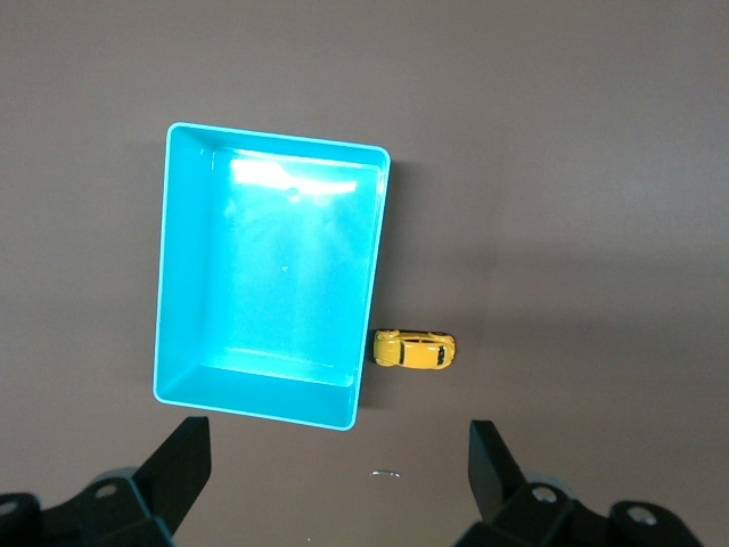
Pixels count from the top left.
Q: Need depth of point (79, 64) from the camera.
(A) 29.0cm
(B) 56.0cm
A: B
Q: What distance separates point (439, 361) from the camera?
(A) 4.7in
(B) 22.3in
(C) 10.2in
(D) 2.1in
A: B
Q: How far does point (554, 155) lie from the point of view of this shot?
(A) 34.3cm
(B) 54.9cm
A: B
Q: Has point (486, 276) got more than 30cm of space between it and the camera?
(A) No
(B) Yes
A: B
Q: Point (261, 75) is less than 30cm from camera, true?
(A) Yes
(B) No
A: B
